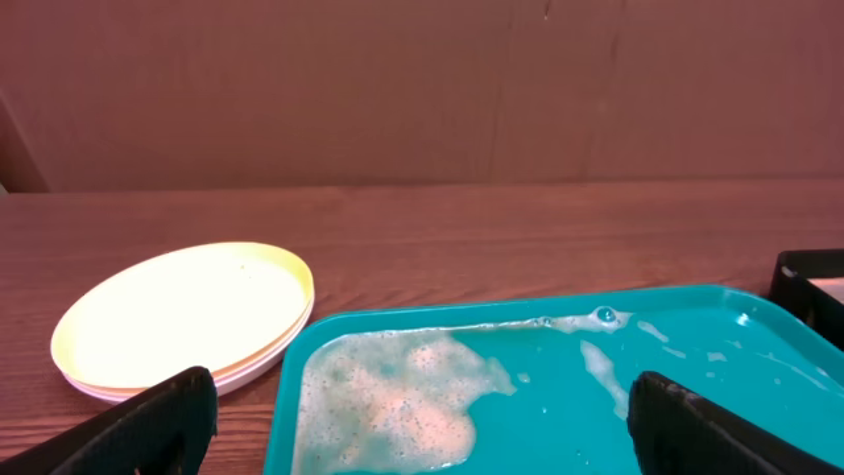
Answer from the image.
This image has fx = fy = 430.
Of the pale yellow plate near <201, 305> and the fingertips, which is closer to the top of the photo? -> the pale yellow plate near <201, 305>
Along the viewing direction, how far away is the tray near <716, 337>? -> about 35.4 cm
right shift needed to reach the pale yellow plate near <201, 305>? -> no
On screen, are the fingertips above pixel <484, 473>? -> yes
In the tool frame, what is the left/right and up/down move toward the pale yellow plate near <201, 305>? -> left by 19.5 cm and down by 14.4 cm
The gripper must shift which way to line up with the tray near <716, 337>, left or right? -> right
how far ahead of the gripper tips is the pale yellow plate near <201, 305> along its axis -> about 23.7 cm
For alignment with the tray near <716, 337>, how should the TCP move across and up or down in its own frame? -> right by 24.4 cm and down by 15.7 cm
